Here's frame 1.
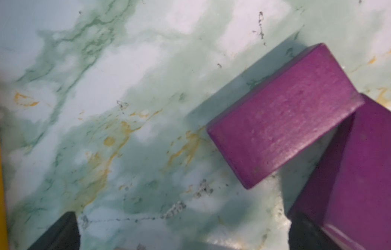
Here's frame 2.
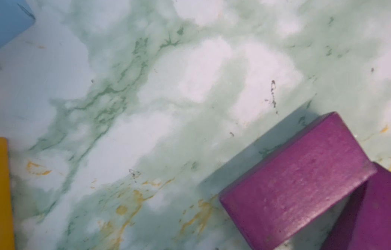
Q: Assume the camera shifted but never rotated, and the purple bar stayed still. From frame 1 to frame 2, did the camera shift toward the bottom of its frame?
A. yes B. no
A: B
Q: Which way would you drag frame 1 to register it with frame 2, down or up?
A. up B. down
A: B
